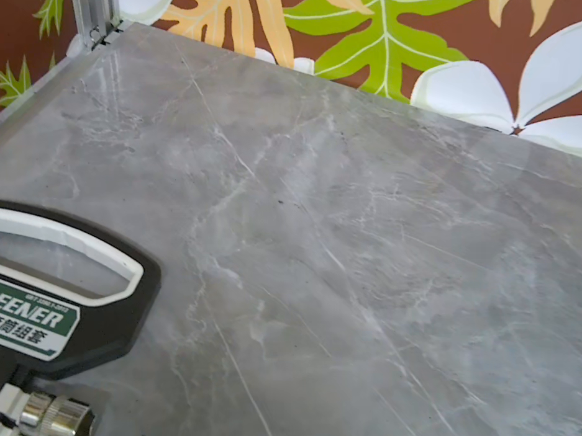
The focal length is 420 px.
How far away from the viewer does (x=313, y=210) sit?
1.043ft

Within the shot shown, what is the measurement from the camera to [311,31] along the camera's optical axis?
17.72 inches

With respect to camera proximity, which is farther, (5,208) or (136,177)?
(136,177)

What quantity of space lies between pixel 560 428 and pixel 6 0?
1.646ft

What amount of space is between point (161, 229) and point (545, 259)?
0.943 feet

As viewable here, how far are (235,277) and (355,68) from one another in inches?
11.59

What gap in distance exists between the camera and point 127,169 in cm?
30.4

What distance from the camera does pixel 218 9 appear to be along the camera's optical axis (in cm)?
45.1

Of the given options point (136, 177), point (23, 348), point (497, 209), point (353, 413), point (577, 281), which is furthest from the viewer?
point (497, 209)

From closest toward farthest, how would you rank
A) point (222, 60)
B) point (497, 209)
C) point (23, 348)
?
point (23, 348), point (497, 209), point (222, 60)

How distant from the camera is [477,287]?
0.305 m

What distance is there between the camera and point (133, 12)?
47.0cm

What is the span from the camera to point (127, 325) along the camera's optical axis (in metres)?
0.214

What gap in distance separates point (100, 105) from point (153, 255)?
0.513ft

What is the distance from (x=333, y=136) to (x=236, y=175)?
0.105 meters

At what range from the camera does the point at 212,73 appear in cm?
40.7

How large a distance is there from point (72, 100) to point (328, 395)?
0.980ft

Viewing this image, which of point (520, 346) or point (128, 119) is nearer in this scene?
point (520, 346)

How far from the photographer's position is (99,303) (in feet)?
0.711

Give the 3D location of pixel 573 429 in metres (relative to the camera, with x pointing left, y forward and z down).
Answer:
(-0.159, 0.251, 0.113)

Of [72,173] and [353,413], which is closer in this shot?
[353,413]

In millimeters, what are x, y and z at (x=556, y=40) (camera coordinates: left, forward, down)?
(-240, 415, -152)

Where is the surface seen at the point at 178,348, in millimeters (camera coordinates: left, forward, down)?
(64, 228, 69)
